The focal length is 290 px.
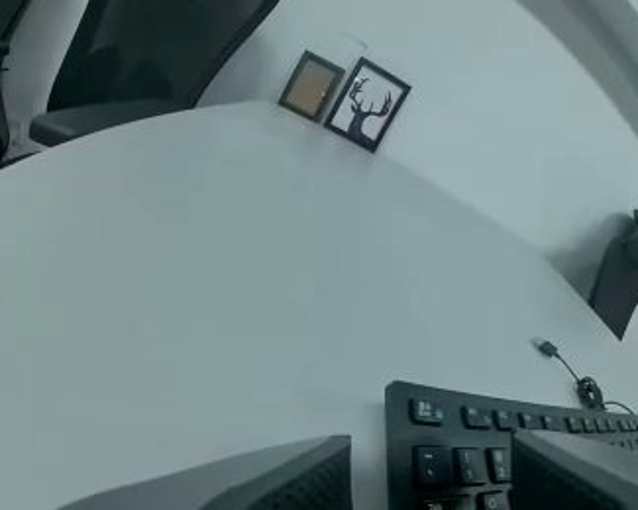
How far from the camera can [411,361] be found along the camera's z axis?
0.179 metres

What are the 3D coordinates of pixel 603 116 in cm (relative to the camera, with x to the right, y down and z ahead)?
(82.0, -49.3, 61.3)

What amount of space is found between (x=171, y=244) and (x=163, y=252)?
0.010m

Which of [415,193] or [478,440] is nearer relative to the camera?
[478,440]

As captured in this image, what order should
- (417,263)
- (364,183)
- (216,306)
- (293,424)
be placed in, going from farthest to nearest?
1. (364,183)
2. (417,263)
3. (216,306)
4. (293,424)

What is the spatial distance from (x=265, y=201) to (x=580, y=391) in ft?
1.242

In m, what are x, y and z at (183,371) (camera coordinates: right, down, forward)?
(-0.061, 0.047, 0.127)

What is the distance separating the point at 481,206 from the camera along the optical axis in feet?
2.732

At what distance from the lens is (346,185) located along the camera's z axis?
44.5 centimetres

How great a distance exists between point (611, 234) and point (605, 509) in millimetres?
1283

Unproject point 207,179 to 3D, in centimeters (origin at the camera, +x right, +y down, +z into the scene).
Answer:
(-10.3, -6.9, 28.6)

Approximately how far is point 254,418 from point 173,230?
13.8cm

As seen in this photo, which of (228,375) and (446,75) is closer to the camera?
(228,375)

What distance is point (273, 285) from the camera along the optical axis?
0.198 m

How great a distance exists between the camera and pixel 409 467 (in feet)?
0.295

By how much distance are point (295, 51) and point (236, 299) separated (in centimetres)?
77.8

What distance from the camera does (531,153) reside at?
2.387 feet

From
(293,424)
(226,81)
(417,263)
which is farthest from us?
(226,81)

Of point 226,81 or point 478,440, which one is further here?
point 226,81

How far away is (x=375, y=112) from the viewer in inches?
30.00

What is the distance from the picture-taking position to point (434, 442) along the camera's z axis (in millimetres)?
89

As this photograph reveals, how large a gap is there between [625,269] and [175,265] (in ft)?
4.121

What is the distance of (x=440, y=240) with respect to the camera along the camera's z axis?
421mm
